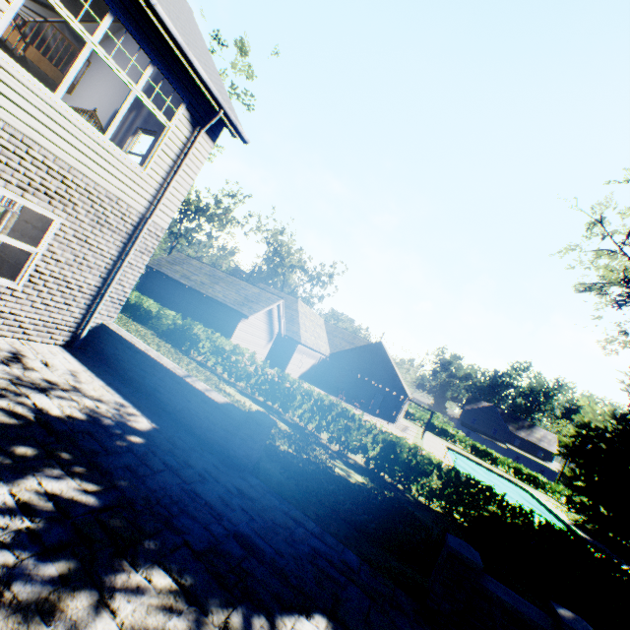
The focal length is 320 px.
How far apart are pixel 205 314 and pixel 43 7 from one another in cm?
1629

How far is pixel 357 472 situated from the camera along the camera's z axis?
12.0 m

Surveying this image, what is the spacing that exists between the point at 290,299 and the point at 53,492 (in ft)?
110

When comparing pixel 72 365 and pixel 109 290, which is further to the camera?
pixel 109 290

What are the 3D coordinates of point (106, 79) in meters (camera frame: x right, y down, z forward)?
(-7.18, -8.13, 10.87)

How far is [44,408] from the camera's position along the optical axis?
4562mm

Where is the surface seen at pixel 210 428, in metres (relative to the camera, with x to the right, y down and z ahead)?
(-2.00, 2.17, 6.00)

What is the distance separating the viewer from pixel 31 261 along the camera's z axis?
608 centimetres

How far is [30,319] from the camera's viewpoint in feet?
21.0

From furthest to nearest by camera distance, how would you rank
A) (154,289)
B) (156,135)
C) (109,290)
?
(154,289), (156,135), (109,290)

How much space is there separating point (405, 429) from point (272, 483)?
32.7 metres

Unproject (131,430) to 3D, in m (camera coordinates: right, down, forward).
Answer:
(-2.98, 1.88, 5.11)

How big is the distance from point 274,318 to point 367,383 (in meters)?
17.3

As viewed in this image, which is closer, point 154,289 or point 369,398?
point 154,289

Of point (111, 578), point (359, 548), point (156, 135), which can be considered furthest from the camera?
point (156, 135)

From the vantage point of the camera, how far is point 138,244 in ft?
25.3

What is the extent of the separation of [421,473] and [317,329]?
26832 millimetres

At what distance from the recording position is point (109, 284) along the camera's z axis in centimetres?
739

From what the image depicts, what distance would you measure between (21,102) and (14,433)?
5.21 m

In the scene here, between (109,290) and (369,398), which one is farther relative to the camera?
(369,398)

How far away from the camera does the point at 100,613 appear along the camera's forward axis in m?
2.39

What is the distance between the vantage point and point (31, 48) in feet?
33.3

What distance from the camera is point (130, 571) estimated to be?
111 inches
